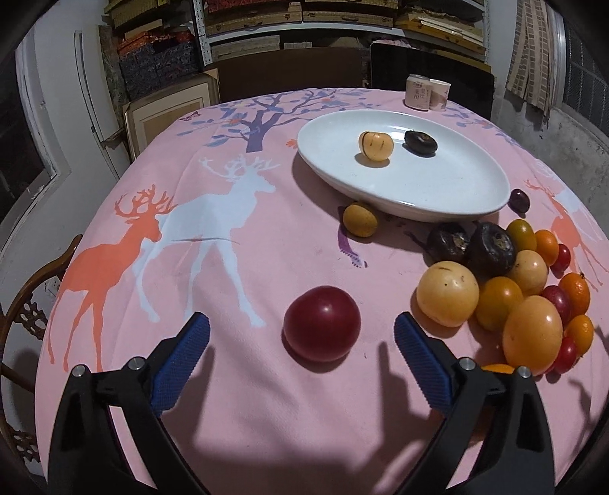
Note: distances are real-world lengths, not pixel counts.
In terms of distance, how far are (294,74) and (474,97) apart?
48.73 inches

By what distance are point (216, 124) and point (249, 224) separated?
343 mm

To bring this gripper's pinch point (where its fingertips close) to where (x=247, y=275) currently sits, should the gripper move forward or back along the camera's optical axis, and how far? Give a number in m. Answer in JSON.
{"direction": "forward", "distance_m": 0.024}

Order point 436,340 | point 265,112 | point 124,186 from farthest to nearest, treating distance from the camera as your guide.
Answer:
point 265,112 → point 124,186 → point 436,340

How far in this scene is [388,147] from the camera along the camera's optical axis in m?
0.223

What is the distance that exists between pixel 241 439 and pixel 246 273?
0.346 ft

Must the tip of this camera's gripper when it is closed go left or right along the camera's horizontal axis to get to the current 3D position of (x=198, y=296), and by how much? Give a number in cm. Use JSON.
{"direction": "left", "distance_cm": 7.1}

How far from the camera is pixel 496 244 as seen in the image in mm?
119

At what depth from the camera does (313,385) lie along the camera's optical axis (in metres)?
0.109

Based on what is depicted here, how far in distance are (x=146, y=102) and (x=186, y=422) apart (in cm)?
156.6

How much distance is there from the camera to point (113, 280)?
0.157 metres

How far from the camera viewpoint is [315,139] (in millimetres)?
262

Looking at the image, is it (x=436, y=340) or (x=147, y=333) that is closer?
(x=436, y=340)

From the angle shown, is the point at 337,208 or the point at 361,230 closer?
the point at 361,230

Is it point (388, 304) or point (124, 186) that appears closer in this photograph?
point (388, 304)

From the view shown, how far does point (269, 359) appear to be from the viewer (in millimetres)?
115

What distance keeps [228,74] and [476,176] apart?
133.3 centimetres

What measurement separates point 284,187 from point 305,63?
49.06 inches

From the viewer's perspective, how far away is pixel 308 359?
11.3 cm

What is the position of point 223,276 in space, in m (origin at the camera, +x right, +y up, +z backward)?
(-0.053, -0.018, -0.152)

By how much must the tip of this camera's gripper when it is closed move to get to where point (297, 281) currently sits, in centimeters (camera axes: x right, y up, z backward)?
(-0.2, 1.4, -2.6)

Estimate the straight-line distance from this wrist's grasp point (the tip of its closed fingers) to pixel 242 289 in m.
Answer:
0.040

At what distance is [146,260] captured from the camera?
177 millimetres

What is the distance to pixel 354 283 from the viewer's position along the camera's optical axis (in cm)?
15.4

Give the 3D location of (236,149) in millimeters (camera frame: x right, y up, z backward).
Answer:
(-94, 148, -311)

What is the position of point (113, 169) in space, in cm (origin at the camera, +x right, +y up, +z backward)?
(-115.3, 50.0, -103.6)

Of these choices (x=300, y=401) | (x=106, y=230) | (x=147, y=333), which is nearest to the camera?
(x=300, y=401)
